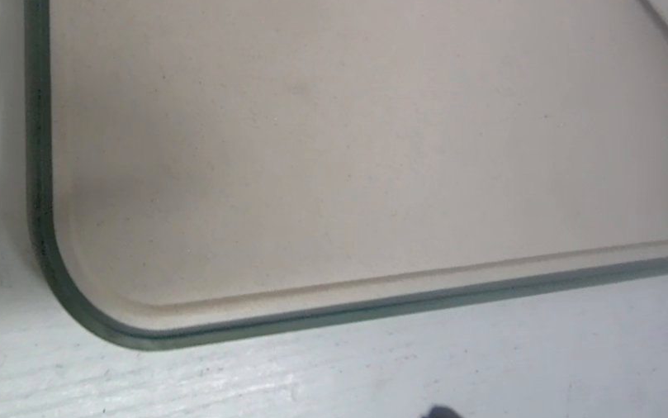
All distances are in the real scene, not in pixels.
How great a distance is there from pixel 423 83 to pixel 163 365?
0.386 ft

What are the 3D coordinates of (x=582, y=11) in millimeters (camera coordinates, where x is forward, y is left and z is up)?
(236, -87, 70)

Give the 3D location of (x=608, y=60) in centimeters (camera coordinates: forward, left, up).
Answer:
(24.5, -9.7, 5.5)

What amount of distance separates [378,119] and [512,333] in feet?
0.300

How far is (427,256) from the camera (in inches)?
8.13

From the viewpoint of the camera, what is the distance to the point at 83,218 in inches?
5.45

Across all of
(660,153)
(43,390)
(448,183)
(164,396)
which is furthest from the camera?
(660,153)

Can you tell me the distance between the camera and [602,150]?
24.8 cm

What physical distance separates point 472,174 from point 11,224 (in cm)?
15.2

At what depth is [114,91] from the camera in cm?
13.8

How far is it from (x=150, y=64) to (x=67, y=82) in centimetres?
2.4

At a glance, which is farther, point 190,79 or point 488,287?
point 488,287

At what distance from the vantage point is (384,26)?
18.6 centimetres

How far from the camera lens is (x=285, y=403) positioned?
183 millimetres

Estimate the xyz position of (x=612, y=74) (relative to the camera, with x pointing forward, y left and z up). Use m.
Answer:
(0.247, -0.099, 0.050)

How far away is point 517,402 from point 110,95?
0.589 ft

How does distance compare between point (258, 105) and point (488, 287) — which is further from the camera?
point (488, 287)

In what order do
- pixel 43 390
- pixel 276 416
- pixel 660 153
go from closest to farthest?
1. pixel 43 390
2. pixel 276 416
3. pixel 660 153

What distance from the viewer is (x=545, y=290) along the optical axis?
0.240m

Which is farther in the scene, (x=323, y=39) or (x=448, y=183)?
(x=448, y=183)

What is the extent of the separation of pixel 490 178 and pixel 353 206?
0.183ft

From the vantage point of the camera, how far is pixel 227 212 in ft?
0.533

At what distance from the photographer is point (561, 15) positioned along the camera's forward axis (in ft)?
0.752
